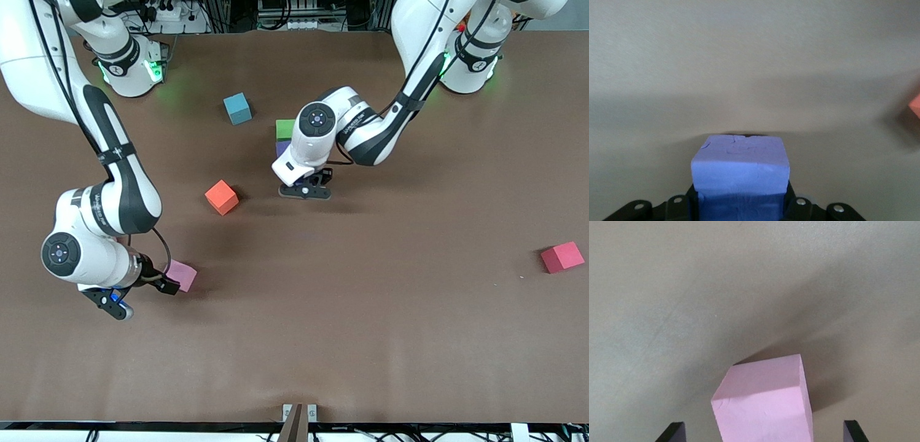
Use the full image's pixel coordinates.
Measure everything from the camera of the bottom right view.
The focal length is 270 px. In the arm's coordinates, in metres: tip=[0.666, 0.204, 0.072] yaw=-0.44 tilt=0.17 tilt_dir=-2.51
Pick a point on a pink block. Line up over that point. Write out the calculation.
Pink block: at (764, 413)
Spot straight below the gripper: (767, 415)
Offset right in the picture ≈ -0.002 m
Offset up in the picture ≈ 0.002 m
Picture right, in the arm's axes = (cos(yaw), sin(yaw)) = (cos(-0.44), sin(-0.44)) = (0.905, -0.426)
Picture up, in the arm's axes = (-sin(yaw), cos(yaw)) = (0.426, 0.905)
Move = offset right × picture right + offset up × picture up = -0.002 × (0.905, -0.426) + 0.002 × (0.426, 0.905) = (-0.001, 0.003) m
New position = tip + move = (0.666, 0.204) + (-0.001, 0.003) = (0.665, 0.207) m
Length of the move = √((-0.001)² + 0.003²) = 0.003 m
Lined up before the move (within 0.02 m)? 0.003 < 0.02, so yes
